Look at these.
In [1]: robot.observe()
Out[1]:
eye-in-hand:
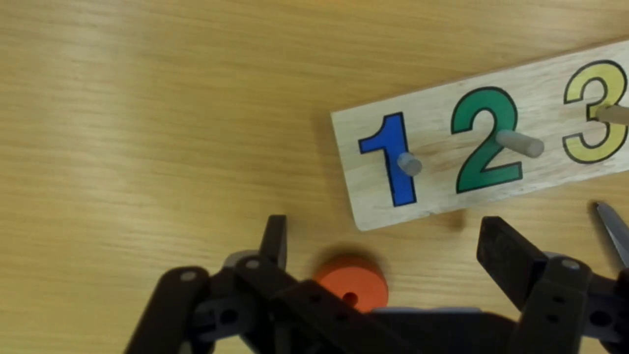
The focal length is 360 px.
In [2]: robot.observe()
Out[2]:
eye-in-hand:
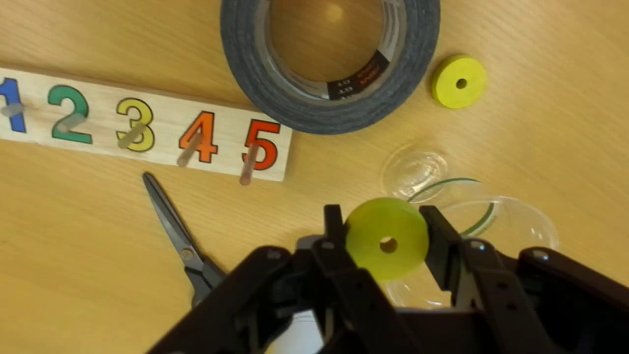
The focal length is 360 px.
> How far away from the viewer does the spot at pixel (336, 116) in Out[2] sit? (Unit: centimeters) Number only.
21.9
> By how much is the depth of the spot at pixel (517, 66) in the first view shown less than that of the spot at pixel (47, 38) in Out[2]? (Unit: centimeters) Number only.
9.7
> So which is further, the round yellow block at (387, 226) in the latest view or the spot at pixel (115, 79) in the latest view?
spot at pixel (115, 79) in the latest view
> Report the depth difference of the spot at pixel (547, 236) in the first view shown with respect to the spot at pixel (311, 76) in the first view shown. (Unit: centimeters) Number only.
2.4
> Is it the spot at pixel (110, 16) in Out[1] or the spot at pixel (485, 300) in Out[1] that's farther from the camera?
spot at pixel (485, 300) in Out[1]
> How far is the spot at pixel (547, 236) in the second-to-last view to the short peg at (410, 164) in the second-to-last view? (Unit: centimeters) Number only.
8.7
